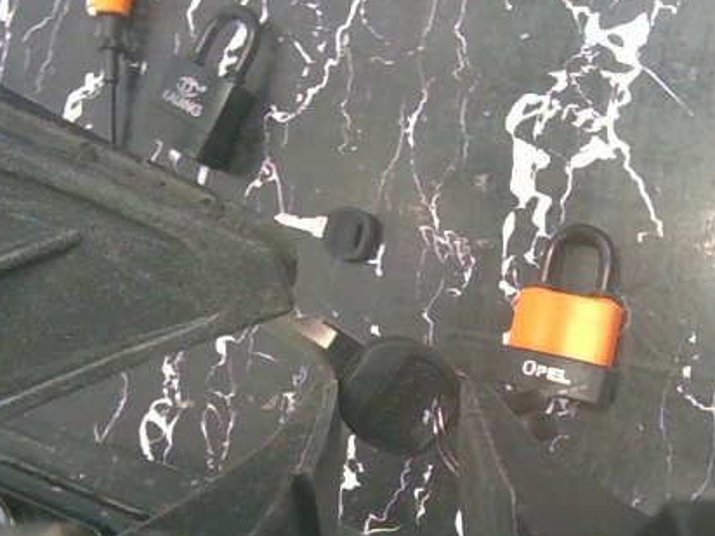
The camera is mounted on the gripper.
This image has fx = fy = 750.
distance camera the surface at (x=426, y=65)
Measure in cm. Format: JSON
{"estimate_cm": 37.1}
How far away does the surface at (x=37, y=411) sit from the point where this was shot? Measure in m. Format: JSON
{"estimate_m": 0.497}
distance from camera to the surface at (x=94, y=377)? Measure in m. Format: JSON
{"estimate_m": 0.131}
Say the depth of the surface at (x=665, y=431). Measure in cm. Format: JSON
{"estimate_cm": 28.7}
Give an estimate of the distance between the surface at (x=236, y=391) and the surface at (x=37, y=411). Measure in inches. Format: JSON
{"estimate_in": 6.7}
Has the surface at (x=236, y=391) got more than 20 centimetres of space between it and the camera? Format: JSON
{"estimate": true}
